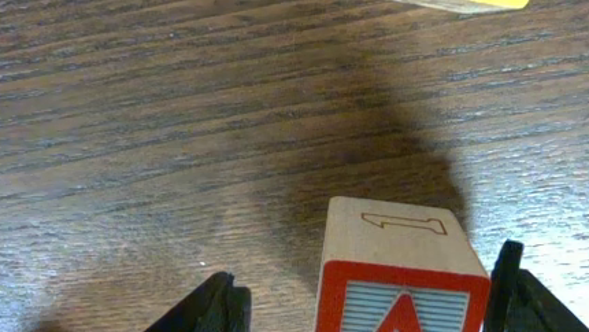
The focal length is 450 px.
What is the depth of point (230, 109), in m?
0.10
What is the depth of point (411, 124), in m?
0.10
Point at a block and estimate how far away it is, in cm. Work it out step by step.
Pixel: (403, 294)
Opposite edges: (318, 289), (486, 305)
Span in the image = √((486 - 318)² + (305 - 289)²) = 169 px
Real span ≈ 3.0 cm
Depth = focal length × real span / span in the image = 450 × 3.0 / 169 = 8.0 cm
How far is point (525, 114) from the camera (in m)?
0.10
